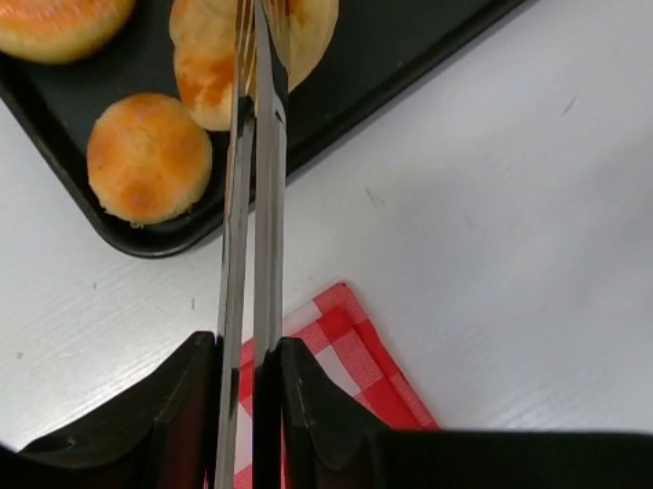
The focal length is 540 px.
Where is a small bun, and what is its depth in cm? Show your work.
Position in the image: (149, 154)
Edges: (120, 103), (176, 215)
Span in pixels = √((176 − 120)² + (215 − 103)²) = 125 px
Physical span ≈ 6.3 cm
Depth = focal length × physical span / span in pixels = 540 × 6.3 / 125 = 27.2 cm
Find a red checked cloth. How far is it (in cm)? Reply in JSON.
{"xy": [332, 324], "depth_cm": 28.6}
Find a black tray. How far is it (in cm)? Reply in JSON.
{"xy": [407, 18], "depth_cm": 30.6}
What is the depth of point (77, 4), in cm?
27.8
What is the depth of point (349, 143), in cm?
30.4
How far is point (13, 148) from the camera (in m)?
0.312
